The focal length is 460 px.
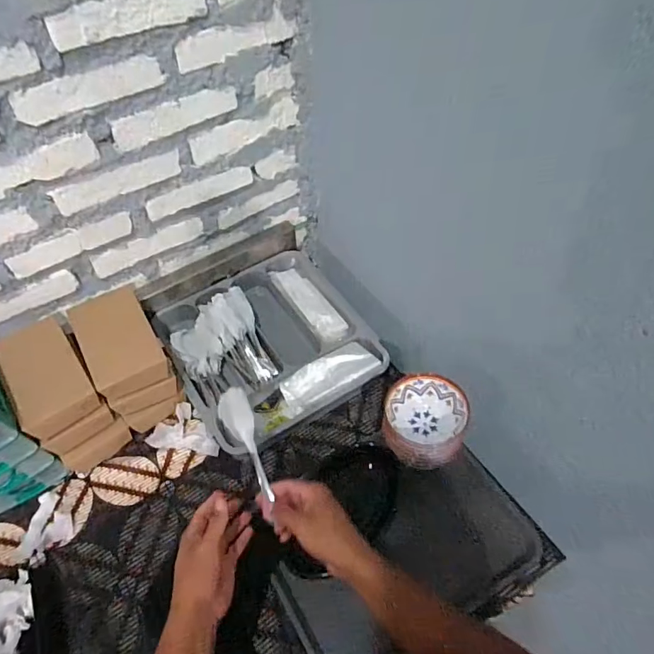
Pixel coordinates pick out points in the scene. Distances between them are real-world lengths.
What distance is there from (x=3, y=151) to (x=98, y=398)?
0.35 metres

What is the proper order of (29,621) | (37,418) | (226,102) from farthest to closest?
(226,102), (37,418), (29,621)

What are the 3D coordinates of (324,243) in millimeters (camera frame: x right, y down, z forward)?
(-8, -171, 1034)

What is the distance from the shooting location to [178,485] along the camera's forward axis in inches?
28.78

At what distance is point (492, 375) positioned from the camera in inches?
31.17

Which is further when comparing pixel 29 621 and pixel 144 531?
pixel 144 531

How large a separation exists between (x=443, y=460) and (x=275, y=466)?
0.867ft

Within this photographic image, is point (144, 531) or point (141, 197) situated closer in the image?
point (144, 531)

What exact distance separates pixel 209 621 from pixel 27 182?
61.7cm

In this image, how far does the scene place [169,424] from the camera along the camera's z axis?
0.78 metres

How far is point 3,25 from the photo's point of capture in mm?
538

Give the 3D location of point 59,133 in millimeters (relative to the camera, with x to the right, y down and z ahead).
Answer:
(-359, -252, 642)

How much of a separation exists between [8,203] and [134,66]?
0.831 ft

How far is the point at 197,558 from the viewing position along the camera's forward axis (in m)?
0.48

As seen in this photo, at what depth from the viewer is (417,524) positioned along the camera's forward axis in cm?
65.2

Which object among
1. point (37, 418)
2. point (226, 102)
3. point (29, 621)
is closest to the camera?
point (29, 621)

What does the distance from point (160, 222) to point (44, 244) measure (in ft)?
0.60

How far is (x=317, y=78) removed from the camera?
92.3 centimetres

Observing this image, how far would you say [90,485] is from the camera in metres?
0.73

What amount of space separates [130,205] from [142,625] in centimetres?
64.3

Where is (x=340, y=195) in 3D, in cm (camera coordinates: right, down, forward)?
(2.6, -25.7, 97.8)

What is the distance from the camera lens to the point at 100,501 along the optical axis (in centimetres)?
71.5

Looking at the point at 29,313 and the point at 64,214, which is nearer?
the point at 64,214
